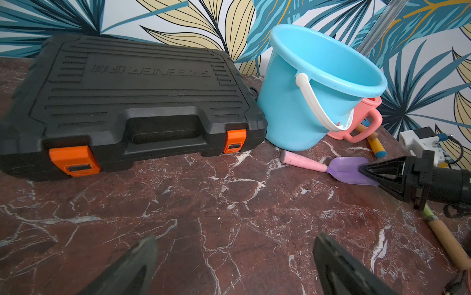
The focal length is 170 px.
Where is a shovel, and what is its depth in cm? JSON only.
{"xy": [342, 168], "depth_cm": 37.1}
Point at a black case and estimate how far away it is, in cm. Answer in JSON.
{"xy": [139, 100], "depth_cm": 25.9}
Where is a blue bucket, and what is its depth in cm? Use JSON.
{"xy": [319, 77], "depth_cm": 22.7}
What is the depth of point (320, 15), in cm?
53.3
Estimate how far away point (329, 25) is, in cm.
56.4
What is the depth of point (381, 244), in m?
0.304
